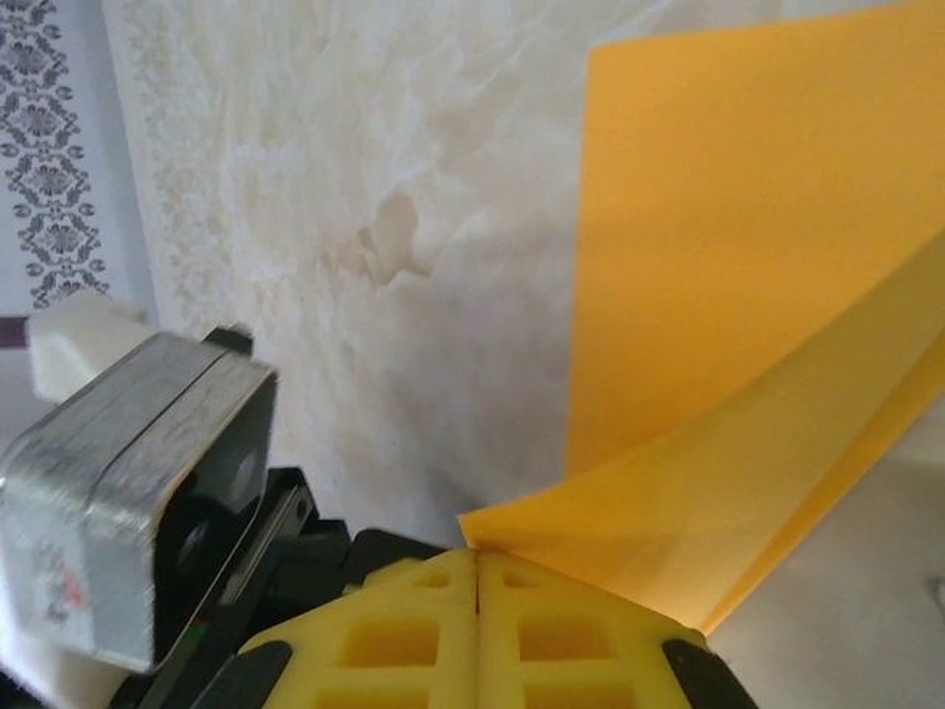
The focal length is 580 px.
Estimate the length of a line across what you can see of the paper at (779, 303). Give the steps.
Actual span ≈ 6.3 cm
Opposite edges: (579, 248), (930, 345)
Span in pixels = √((930 - 579)² + (345 - 248)²) = 364 px
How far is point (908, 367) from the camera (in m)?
0.076
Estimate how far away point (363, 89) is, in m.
0.182
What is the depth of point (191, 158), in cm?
37.6
